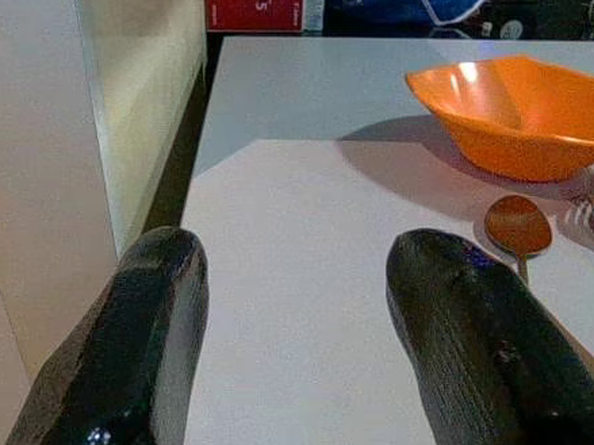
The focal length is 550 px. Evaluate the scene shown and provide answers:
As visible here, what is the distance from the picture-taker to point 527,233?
360mm

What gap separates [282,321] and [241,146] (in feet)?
0.72

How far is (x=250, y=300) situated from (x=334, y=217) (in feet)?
0.35

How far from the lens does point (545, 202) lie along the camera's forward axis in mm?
408

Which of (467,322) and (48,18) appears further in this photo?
(48,18)

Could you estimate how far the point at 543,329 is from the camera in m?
0.07

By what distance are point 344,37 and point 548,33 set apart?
427 millimetres

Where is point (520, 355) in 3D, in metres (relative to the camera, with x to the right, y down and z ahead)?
(0.026, 0.015, 0.066)

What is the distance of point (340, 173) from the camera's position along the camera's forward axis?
1.441ft

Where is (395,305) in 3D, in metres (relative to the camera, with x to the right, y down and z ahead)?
(0.018, 0.015, 0.104)

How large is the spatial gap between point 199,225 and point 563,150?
244mm

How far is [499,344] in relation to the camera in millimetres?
67

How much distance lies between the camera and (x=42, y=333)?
396mm

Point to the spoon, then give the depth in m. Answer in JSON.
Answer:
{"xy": [520, 225], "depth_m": 0.368}

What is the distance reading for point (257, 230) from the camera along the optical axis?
0.36 meters

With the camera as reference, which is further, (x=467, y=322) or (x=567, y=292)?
(x=567, y=292)

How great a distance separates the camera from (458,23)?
926 millimetres

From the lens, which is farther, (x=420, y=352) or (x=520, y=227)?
(x=520, y=227)
